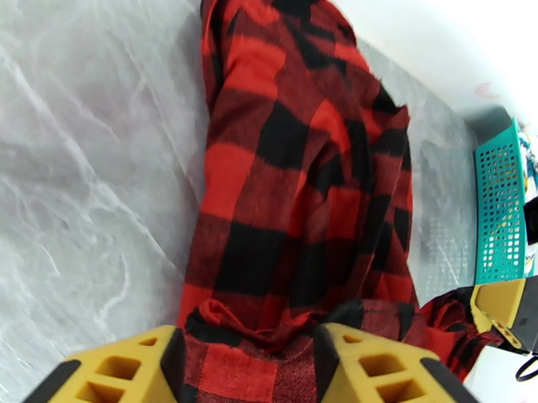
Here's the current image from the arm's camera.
The left-right offset of the shirt @ 289,175 with respect to the end effector is 21 mm to the right.
Projected onto the approach axis, the distance from the fingertips to the shirt @ 289,175 comes to 107 mm.
